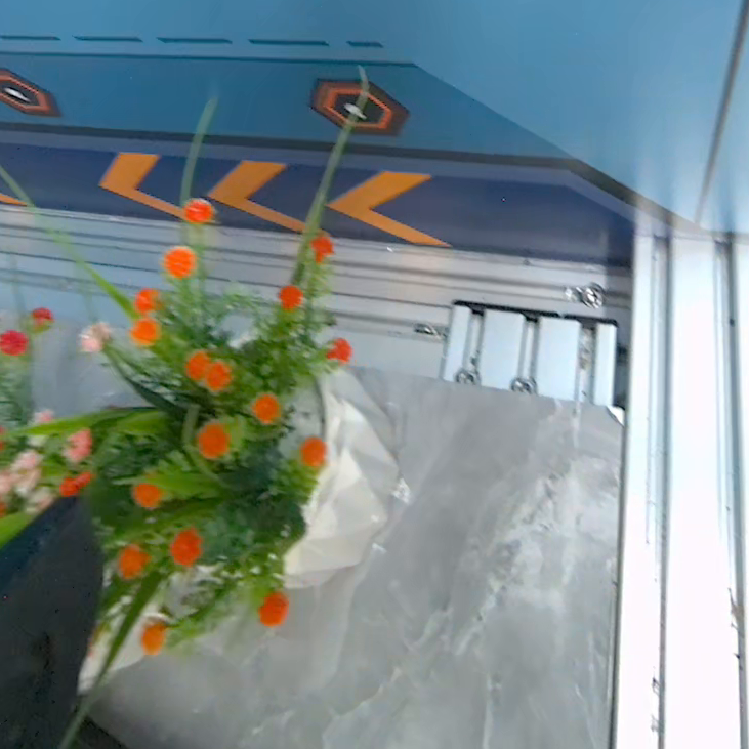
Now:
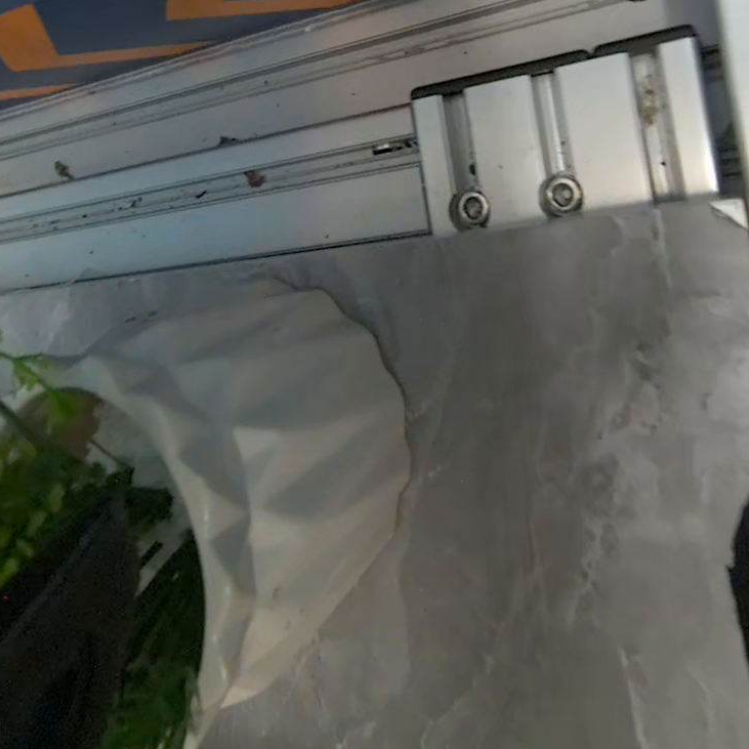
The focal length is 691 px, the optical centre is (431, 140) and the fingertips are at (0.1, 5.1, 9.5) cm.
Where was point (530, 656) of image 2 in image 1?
[426, 673]
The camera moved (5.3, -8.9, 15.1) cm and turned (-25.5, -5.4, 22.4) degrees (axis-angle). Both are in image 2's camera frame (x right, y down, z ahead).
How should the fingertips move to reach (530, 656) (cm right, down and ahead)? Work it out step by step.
Match in image 1: (426, 673)
Lens distortion: small
Without the rotation = (426, 673) rotated by (25.5, 5.4, -22.4) degrees = (601, 258)
Parallax in y = 258 - 656 = -398 px
Pixels from centre = 258 - 140 = 118 px
Depth = (focal length * move down - pixels from centre * move ahead) / parallax = (691 * (-8.9) - 118 * 15.1) / (-398) = (-6149.9 - 1781.8) / (-398) = -7931.7 / (-398) = 19.9 cm
Right of the camera ~ 2.9 cm
Down from the camera ~ 13.9 cm
Offset = (right, down, depth) - fingertips = (2.9, 13.9, 19.9) - (0.1, 5.1, 9.5) = (2.8, 8.8, 10.4) cm
Is that point where the fingertips would close? no
